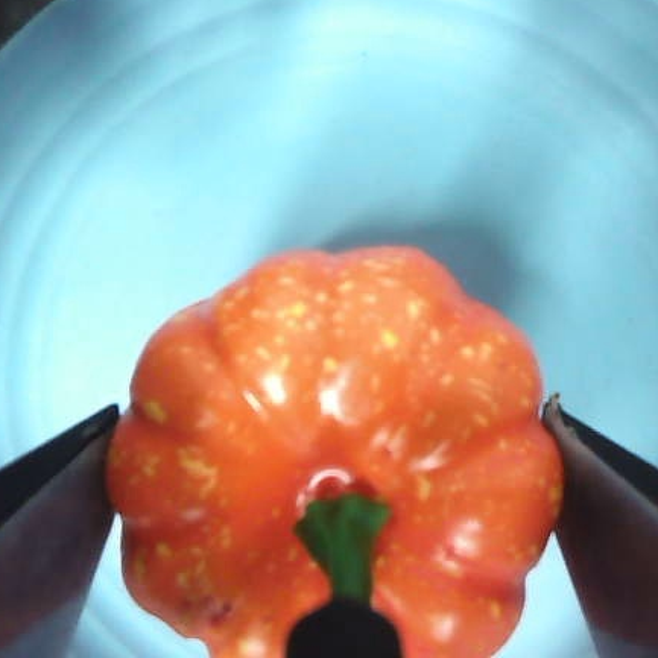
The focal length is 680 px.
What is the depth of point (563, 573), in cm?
16.0
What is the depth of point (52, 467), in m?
0.10
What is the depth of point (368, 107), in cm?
16.3
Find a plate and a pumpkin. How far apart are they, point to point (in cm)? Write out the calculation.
Plate: pixel (336, 79), depth ≈ 16.3 cm
Pumpkin: pixel (336, 371), depth ≈ 10.5 cm
Difference across the image ≈ 6.3 cm
Depth difference = 16.3 - 10.5 = 5.8 cm
Distance = sqrt(difference across the image^2 + depth difference^2) = sqrt(6.3^2 + 5.8^2) = 8.6 cm
